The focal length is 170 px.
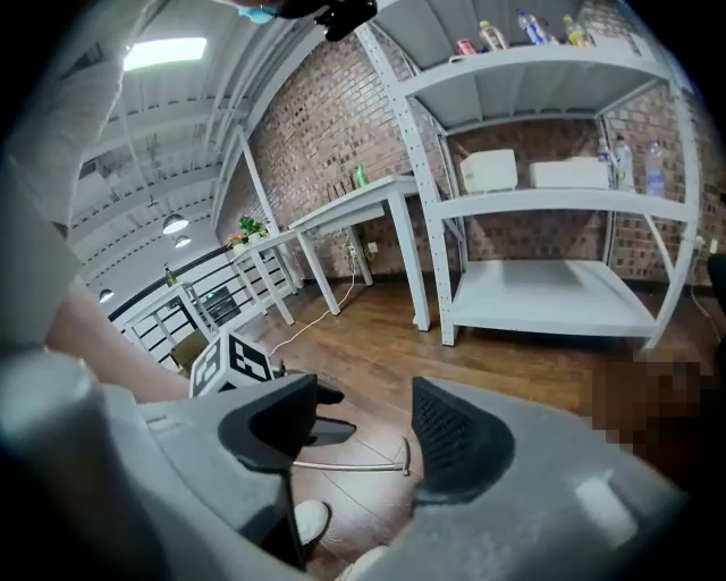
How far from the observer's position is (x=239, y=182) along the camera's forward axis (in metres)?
2.22

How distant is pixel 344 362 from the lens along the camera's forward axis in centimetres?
84.9

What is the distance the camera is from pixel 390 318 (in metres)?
1.08

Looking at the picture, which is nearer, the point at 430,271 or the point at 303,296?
the point at 430,271

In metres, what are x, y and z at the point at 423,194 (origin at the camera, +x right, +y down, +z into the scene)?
(0.186, -0.307, 0.482)

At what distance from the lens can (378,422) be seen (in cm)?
51.8

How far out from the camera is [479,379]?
52.8 cm

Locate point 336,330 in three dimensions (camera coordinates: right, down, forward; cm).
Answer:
(-19.4, 26.6, 113.9)

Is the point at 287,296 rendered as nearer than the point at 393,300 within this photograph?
No

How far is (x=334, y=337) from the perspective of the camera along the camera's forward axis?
1076 millimetres

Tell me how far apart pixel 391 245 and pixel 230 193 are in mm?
3513

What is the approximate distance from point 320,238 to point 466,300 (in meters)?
1.59

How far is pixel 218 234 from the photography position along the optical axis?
4522 mm

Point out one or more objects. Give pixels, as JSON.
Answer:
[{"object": "handle", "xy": [344, 468]}]

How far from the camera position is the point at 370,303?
1.33 m

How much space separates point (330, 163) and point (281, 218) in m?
1.12

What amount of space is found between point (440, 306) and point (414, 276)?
17.7cm

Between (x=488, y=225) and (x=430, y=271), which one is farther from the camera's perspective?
(x=430, y=271)
